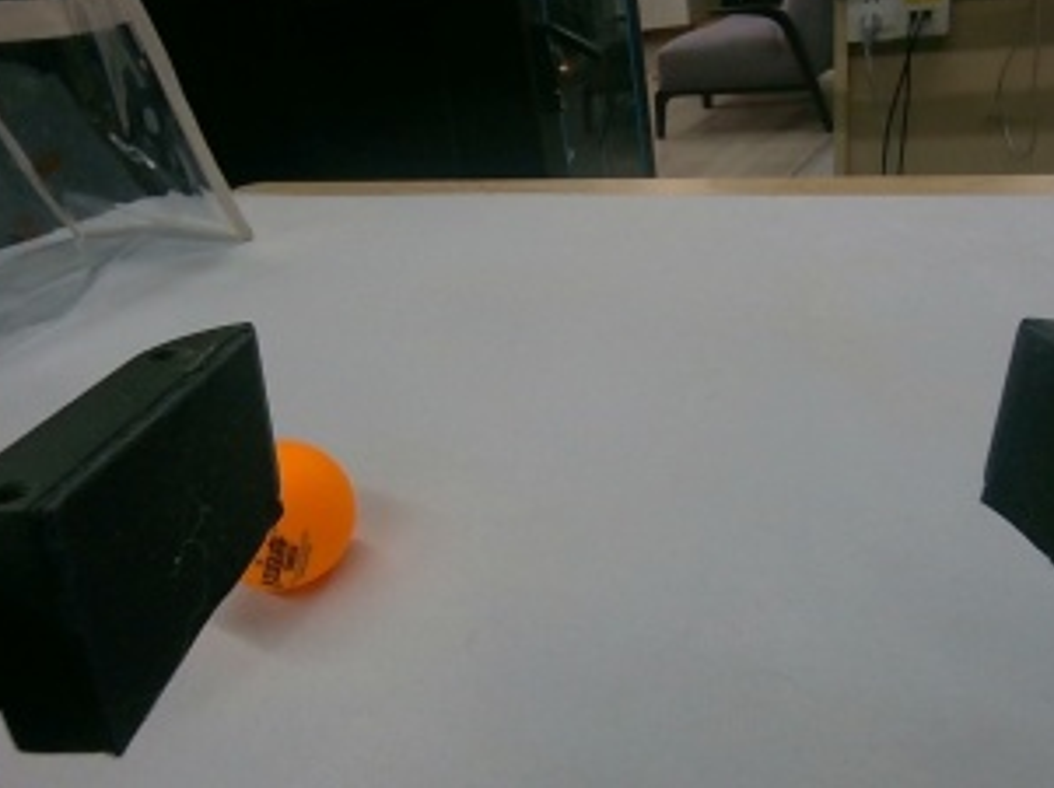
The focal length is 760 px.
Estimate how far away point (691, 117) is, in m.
2.895
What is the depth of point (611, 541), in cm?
20.8
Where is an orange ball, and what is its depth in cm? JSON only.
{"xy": [306, 544], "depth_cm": 19.3}
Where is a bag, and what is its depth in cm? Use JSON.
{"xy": [22, 152], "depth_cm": 47.3}
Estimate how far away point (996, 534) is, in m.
0.189
